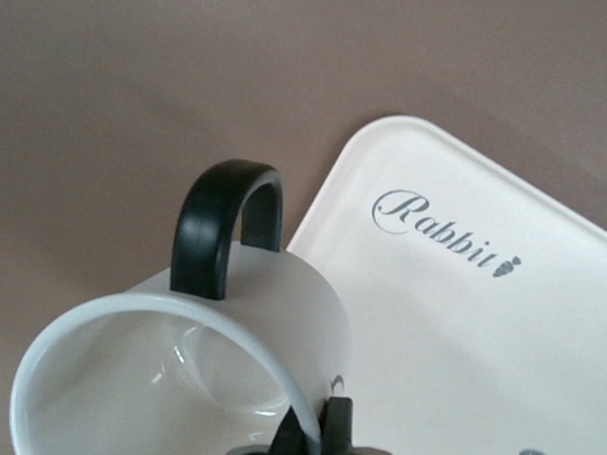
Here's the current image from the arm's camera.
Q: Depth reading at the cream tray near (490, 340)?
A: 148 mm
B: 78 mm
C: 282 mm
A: C
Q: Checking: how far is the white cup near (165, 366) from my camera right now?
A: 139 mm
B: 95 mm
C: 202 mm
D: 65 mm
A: C
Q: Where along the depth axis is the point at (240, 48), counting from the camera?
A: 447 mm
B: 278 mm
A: B
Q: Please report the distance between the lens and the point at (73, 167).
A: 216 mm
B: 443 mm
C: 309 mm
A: C
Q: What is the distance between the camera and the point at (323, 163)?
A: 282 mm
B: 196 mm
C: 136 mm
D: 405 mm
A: A
